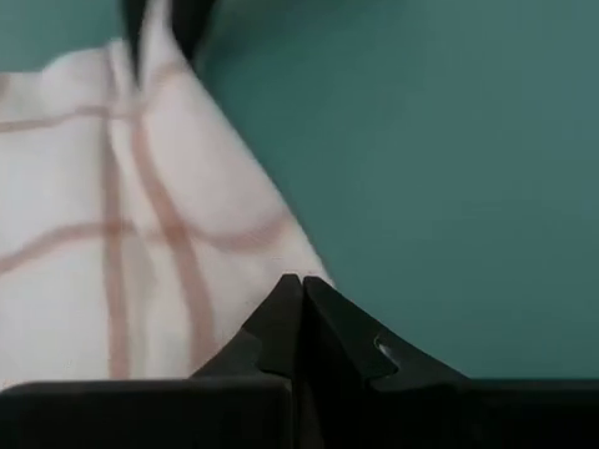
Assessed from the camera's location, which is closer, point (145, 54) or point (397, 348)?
point (397, 348)

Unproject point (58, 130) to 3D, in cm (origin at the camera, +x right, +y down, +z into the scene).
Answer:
(-10.4, -4.1, 16.5)

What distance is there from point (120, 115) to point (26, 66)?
0.244 feet

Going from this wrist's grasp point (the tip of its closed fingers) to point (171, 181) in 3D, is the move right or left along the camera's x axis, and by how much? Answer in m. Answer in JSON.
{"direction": "left", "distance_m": 0.048}

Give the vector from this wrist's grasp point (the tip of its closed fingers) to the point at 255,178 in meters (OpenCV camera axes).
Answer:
(-0.017, -0.036, 0.032)

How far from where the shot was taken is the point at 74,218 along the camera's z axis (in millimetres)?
148

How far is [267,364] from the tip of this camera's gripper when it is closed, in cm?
4.8

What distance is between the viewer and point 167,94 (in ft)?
0.513

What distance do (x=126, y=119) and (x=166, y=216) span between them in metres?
0.051

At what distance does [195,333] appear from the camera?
0.123 m

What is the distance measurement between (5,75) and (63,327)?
0.437ft

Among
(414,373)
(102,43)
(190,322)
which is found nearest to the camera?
(414,373)

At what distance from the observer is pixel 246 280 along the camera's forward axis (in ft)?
0.413

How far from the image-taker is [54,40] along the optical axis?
7.65 inches

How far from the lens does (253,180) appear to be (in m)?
0.142

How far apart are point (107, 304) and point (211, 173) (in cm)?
5.8

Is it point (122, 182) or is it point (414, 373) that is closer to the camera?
point (414, 373)

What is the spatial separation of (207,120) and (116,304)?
75 millimetres

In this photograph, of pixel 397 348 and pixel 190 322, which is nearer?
pixel 397 348

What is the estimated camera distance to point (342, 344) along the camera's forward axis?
0.232 ft

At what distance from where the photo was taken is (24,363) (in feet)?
0.433

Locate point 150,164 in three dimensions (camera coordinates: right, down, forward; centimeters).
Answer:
(-5.7, -2.3, 15.0)

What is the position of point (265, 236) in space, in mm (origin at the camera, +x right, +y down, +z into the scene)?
(-11, 4, 131)

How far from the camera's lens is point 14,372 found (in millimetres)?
131

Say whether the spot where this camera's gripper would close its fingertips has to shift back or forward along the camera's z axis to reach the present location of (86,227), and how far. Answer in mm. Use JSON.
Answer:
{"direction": "forward", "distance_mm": 36}

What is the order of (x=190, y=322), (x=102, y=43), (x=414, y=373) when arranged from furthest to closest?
(x=102, y=43) > (x=190, y=322) > (x=414, y=373)
